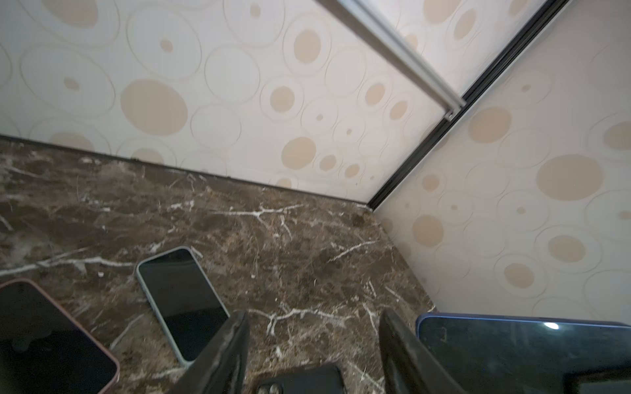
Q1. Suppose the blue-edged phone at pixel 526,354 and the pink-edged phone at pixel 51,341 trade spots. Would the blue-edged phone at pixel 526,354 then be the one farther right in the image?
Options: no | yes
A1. no

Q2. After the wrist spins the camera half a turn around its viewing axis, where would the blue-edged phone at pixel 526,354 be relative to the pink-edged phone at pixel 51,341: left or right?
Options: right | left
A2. left

